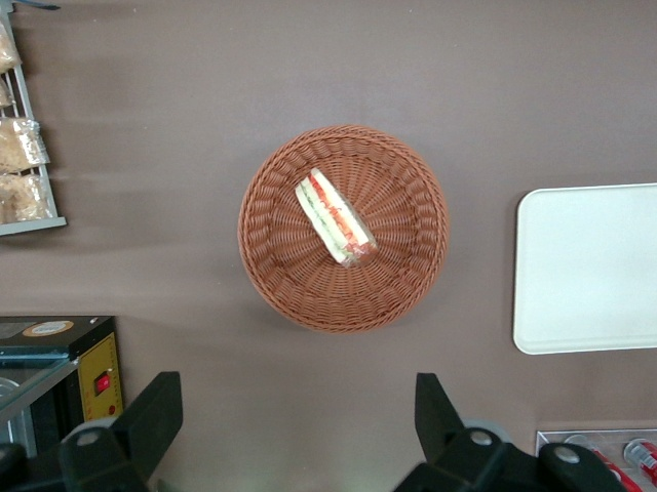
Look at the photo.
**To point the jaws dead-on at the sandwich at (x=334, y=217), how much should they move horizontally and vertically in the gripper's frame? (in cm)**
1.8 cm to the right, then 3.7 cm up

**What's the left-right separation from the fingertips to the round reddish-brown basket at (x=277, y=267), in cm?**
6.6 cm to the left

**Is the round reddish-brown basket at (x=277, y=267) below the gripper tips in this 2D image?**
no

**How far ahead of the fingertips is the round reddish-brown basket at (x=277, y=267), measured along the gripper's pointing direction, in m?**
0.438 m

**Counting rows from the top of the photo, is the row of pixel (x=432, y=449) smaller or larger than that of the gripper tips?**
larger

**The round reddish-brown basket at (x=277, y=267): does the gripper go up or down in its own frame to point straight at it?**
down

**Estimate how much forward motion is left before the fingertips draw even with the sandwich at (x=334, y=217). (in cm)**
35.0 cm

